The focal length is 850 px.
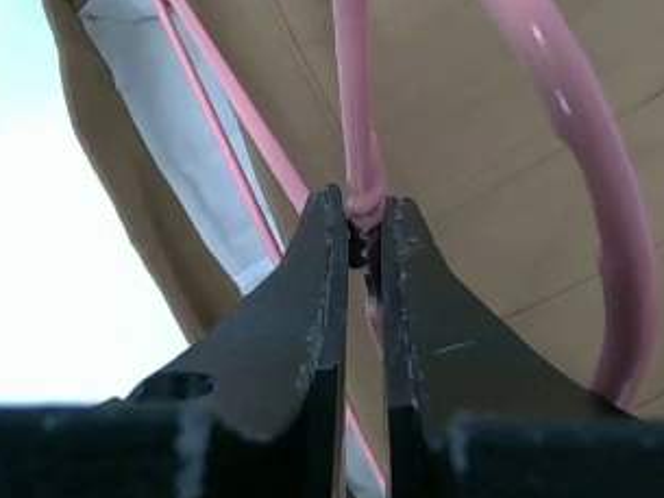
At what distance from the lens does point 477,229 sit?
32.3 cm

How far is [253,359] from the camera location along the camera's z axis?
0.271 feet

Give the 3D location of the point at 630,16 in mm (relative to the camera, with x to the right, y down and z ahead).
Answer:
(119, -93, 330)

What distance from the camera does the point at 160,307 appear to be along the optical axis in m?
0.346

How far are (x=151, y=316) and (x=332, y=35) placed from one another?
0.436 ft

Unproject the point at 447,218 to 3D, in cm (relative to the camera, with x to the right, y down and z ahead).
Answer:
(4.4, -1.2, 32.6)

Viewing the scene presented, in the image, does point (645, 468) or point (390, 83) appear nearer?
point (645, 468)

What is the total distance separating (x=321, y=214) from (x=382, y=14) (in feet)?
0.724

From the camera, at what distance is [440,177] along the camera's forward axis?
32.9 centimetres

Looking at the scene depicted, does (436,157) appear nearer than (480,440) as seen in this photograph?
No

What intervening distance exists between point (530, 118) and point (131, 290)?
17.4 centimetres

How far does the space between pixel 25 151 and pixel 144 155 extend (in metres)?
0.069

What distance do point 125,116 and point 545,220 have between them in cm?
17.7

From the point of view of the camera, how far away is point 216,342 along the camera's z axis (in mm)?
89

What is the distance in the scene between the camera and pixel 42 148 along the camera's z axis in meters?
0.384

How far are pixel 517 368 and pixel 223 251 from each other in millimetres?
270

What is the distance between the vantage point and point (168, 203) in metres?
0.349

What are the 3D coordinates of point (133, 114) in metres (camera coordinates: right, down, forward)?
(-0.083, -0.057, 0.357)

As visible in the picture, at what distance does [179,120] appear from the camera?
13.82 inches

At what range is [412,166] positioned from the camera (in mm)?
331

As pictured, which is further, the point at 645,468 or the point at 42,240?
the point at 42,240
